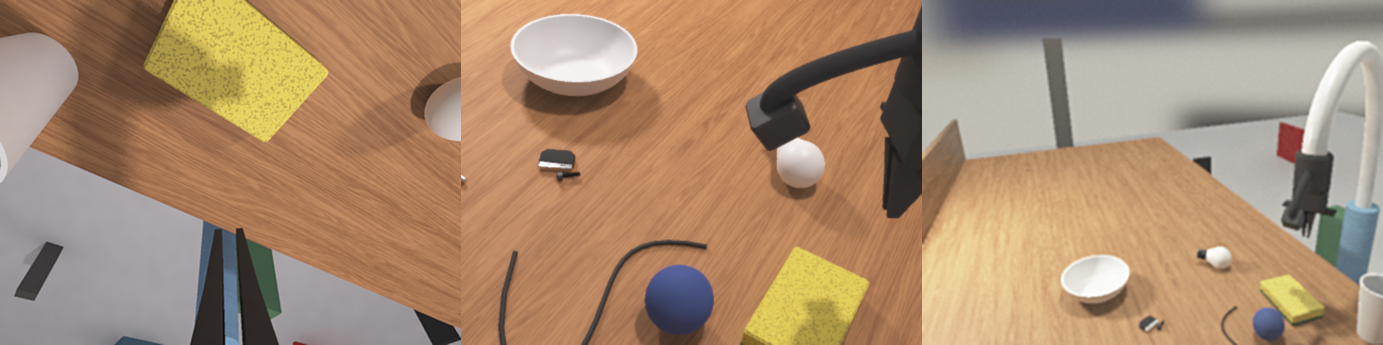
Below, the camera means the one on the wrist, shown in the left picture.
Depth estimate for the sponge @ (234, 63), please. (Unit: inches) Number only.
7.3

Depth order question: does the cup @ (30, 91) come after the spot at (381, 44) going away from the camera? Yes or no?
no

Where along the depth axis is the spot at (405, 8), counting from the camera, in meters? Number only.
0.189

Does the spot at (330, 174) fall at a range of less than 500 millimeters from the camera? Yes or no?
yes

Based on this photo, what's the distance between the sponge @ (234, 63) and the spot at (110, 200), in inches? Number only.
55.4

